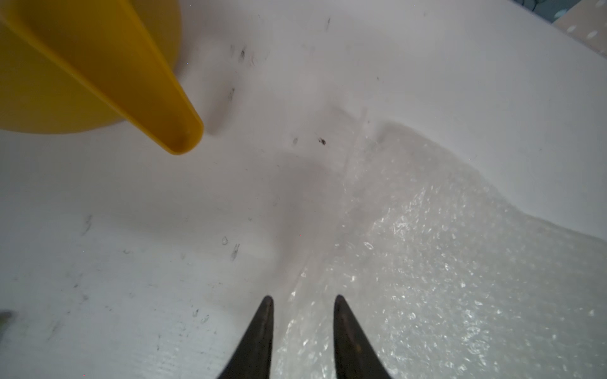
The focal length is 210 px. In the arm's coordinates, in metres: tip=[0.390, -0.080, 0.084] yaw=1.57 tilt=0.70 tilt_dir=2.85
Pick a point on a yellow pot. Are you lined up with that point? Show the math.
Yellow pot: at (89, 54)
Where the gripper would land if lowered straight down: (282, 275)
Gap right in the picture ≈ -0.079 m
Gap up in the picture ≈ 0.086 m
Picture right, in the arm's axes = (cos(yaw), sin(yaw)) = (cos(1.57), sin(1.57)) = (0.001, 1.000)
Picture up, in the arm's axes = (-sin(yaw), cos(yaw)) = (-1.000, 0.001)
Move = gap right · picture right + gap up · picture up = -0.079 · (0.001, 1.000) + 0.086 · (-1.000, 0.001) = (-0.086, -0.079) m
Target = tip + move = (0.390, -0.080) + (-0.086, -0.079) = (0.304, -0.159) m
Length of the move = √((-0.086)² + (-0.079)²) = 0.117 m
Lined up (within 0.02 m)? 0.117 ≥ 0.02, so no
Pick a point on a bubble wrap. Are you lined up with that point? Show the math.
Bubble wrap: at (473, 288)
Where the gripper would land if lowered straight down: (282, 275)
Gap right in the picture ≈ 0.168 m
Gap up in the picture ≈ -0.018 m
Picture right, in the arm's axes = (cos(yaw), sin(yaw)) = (cos(1.57), sin(1.57)) = (0.001, 1.000)
Picture up, in the arm's axes = (-sin(yaw), cos(yaw)) = (-1.000, 0.001)
Move = gap right · picture right + gap up · picture up = 0.168 · (0.001, 1.000) + (-0.018) · (-1.000, 0.001) = (0.018, 0.168) m
Target = tip + move = (0.390, -0.080) + (0.018, 0.168) = (0.408, 0.088) m
Length of the move = √(0.018² + 0.168²) = 0.169 m
Lined up (within 0.02 m)? 0.169 ≥ 0.02, so no
